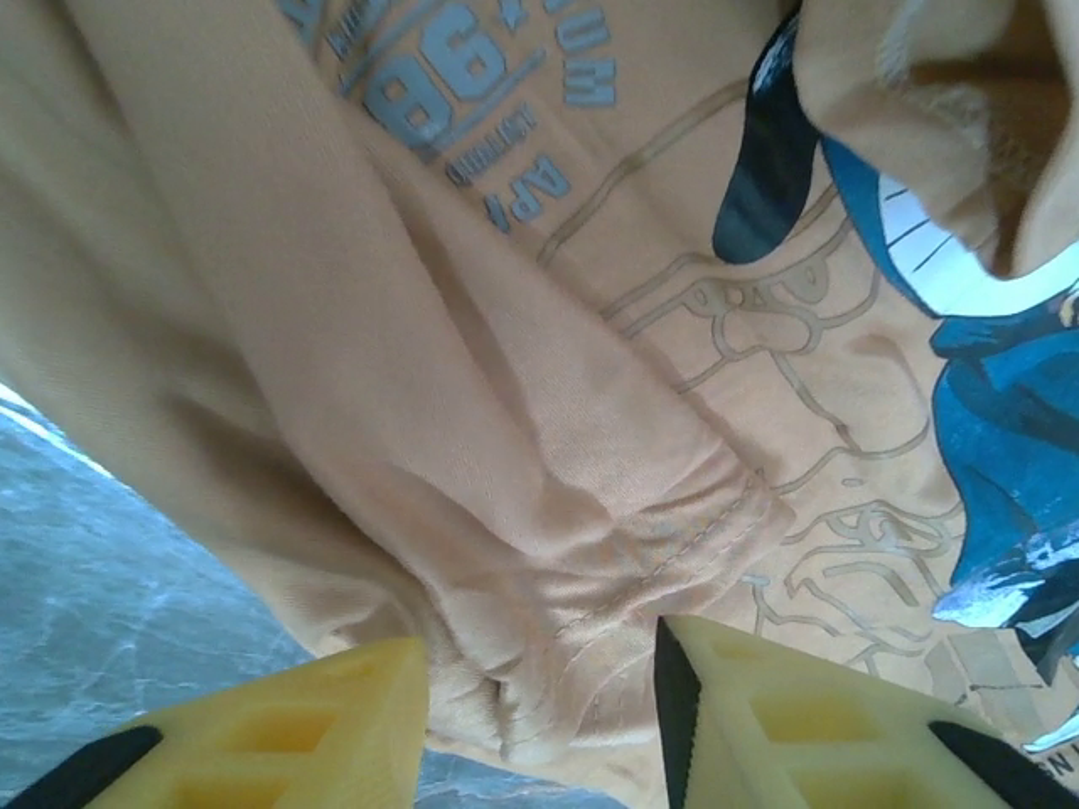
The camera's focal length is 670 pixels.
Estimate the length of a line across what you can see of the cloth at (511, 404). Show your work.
Physical size ≈ 17.4 cm
Edges: (36, 404), (933, 404)
Size in the image = 933 - 36 = 897 px
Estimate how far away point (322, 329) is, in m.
0.091
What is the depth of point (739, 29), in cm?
9.8
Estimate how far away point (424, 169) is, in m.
0.093
